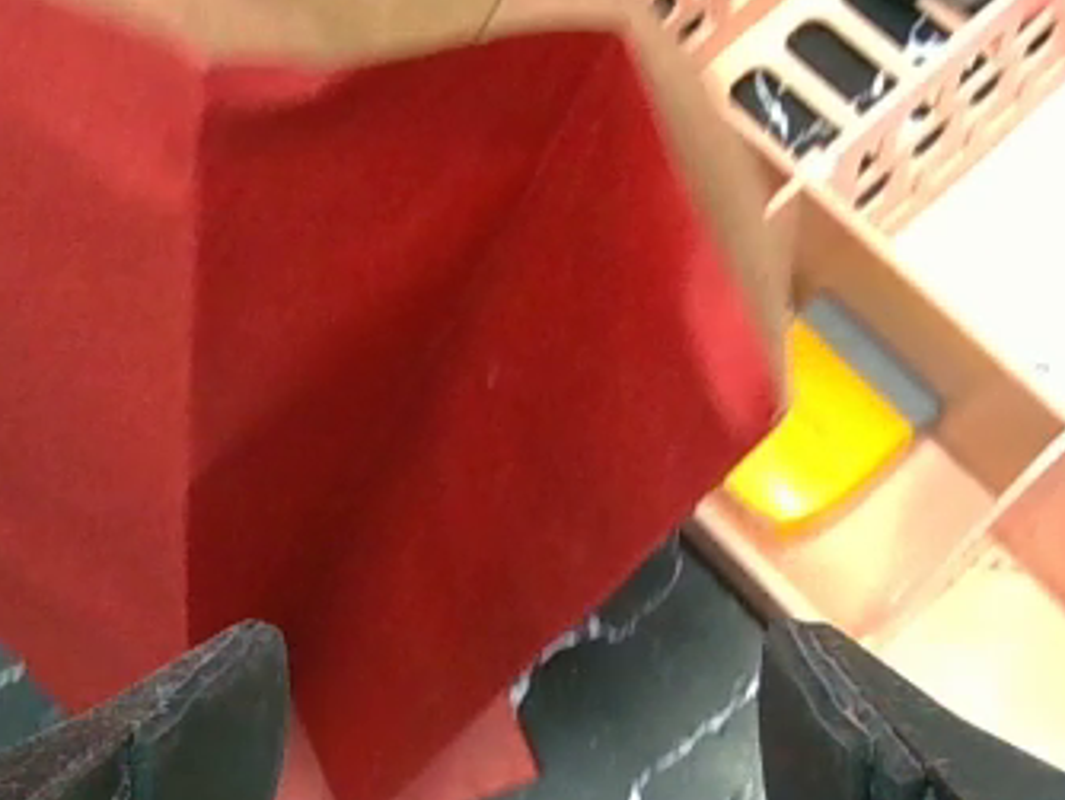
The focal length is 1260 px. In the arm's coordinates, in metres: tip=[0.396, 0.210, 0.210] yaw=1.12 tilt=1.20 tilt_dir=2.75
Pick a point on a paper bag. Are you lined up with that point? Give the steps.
Paper bag: pixel (330, 345)
Spot straight below the gripper: (646, 793)
Error right in the image ≈ -0.029 m
Error up in the image ≈ 0.044 m
Image right, in the arm's axes = (cos(yaw), sin(yaw)) = (cos(1.12), sin(1.12)) = (0.436, 0.900)
Image up, in the arm's axes = (-sin(yaw), cos(yaw)) = (-0.900, 0.436)
Move = error right · image right + error up · image up = -0.029 · (0.436, 0.900) + 0.044 · (-0.900, 0.436) = (-0.052, -0.007) m
Target = tip + move = (0.396, 0.210) + (-0.052, -0.007) = (0.344, 0.203) m
Distance to move = √((-0.052)² + (-0.007)²) = 0.052 m
Lined up (within 0.02 m)? 0.052 ≥ 0.02, so no
